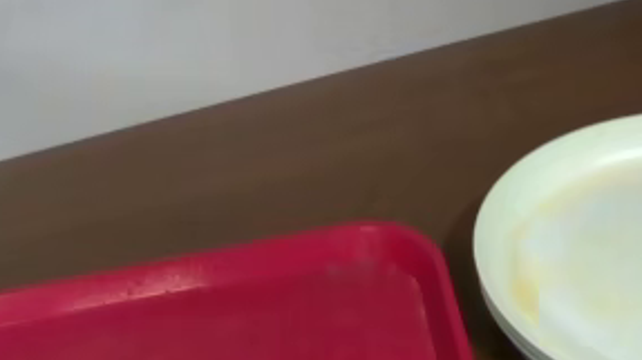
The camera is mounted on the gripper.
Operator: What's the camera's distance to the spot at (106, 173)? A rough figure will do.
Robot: Looks like 0.57 m.
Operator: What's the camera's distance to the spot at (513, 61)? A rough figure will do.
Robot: Looks like 0.56 m.
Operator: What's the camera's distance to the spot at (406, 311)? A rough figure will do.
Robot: Looks like 0.35 m.
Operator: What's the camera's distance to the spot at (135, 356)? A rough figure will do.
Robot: Looks like 0.37 m.
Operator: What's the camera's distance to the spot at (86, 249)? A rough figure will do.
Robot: Looks like 0.47 m.
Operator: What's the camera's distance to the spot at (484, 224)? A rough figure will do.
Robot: Looks like 0.36 m.
